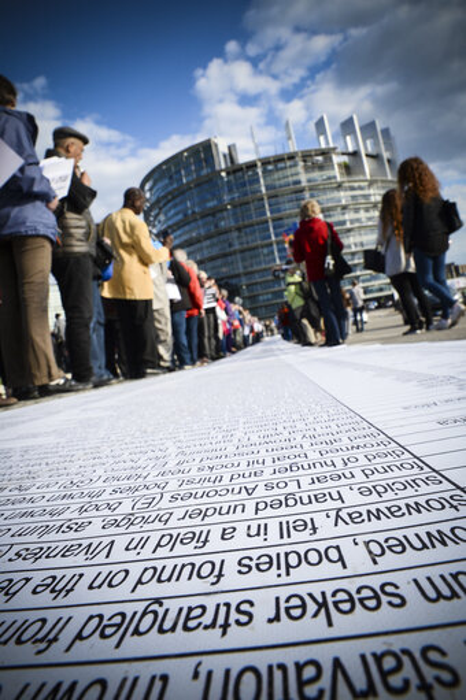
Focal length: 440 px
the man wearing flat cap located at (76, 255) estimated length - 1.78 m
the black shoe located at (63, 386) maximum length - 0.35 m
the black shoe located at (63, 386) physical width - 0.10 m
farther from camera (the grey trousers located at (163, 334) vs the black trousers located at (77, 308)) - the grey trousers
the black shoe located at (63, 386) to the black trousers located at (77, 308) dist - 0.52 m
